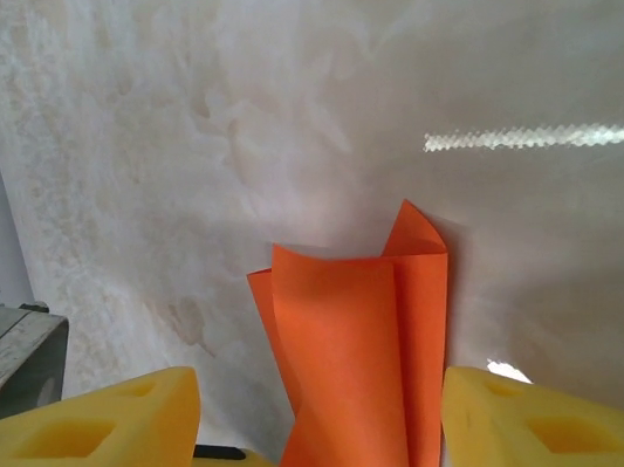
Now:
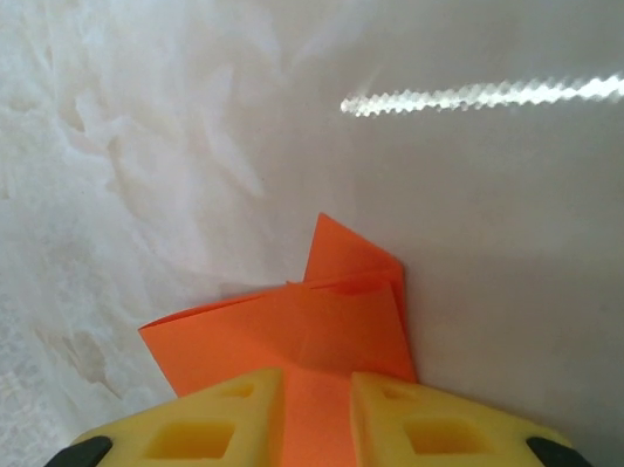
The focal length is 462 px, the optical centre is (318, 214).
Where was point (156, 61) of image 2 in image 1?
[273, 54]
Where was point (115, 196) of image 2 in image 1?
[229, 169]
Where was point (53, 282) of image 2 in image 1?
[167, 254]
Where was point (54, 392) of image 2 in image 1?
[155, 360]
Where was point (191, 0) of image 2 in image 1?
[304, 5]
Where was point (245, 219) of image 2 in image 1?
[335, 174]
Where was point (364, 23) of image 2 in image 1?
[432, 9]
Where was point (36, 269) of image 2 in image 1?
[154, 244]
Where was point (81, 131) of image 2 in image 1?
[207, 118]
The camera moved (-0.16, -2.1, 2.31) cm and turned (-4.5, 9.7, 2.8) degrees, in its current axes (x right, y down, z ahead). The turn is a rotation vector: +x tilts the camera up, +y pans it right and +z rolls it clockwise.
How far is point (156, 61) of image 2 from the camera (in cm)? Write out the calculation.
Same point in image 1: (273, 54)
Lens distortion: small
Without the rotation = (273, 54) rotated by (4.5, -9.7, -2.8) degrees = (180, 10)
Parallax in y = 10 − 61 = -51 px
Pixels from centre = 10 − 214 = -204 px
Depth = (focal length × move down − pixels from centre × move ahead) ÷ parallax = (462 × (-2.1) − (-204) × 2.31) ÷ (-51) = (-970.2 − (-471.24)) ÷ (-51) = -498.96 ÷ (-51) = 9.8 cm
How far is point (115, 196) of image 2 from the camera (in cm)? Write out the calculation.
Same point in image 1: (229, 169)
Lens distortion: small
Without the rotation = (229, 169) rotated by (4.5, -9.7, -2.8) degrees = (140, 135)
Parallax in y = 135 − 196 = -61 px
Pixels from centre = 135 − 214 = -79 px
Depth = (focal length × move down − pixels from centre × move ahead) ÷ parallax = (462 × (-2.1) − (-79) × 2.31) ÷ (-61) = (-970.2 − (-182.49)) ÷ (-61) = -787.71 ÷ (-61) = 12.9 cm
